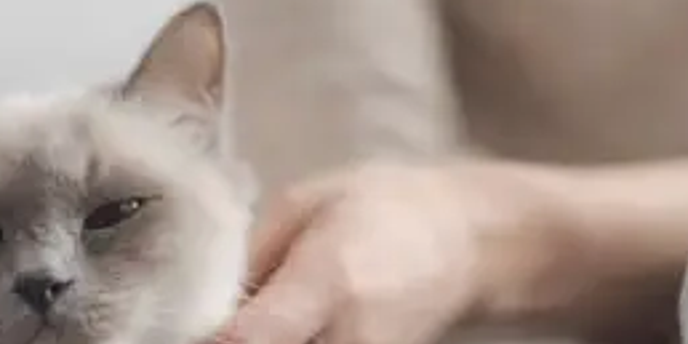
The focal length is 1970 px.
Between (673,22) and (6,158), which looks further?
(673,22)

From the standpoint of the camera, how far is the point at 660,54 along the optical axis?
1.15 metres

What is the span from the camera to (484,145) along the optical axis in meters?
1.21

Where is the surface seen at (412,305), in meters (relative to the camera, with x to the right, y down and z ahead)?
(0.03, 0.06, 0.92)

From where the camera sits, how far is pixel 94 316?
771mm

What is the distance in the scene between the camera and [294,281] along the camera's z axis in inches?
33.7

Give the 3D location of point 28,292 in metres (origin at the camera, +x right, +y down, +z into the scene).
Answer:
(-0.12, 0.05, 0.76)

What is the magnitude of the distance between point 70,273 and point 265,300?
0.31 ft

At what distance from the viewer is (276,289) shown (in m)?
0.85

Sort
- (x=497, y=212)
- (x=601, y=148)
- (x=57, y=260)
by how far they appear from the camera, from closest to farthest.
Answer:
1. (x=57, y=260)
2. (x=497, y=212)
3. (x=601, y=148)

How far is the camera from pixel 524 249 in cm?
100

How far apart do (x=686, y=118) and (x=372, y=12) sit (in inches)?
7.8

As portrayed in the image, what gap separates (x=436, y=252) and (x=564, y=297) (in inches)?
4.8

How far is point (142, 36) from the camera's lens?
1.65 m

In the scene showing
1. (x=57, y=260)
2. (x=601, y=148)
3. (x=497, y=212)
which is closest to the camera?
(x=57, y=260)

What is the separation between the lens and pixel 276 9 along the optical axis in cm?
111

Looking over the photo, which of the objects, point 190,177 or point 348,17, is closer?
point 190,177

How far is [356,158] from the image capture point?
1.08 m

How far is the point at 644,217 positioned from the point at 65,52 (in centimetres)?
72

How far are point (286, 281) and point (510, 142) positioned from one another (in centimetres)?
38

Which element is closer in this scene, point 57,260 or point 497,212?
point 57,260

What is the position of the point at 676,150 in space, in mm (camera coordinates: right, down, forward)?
(195, -13, 1156)

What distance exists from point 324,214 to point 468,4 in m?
0.33
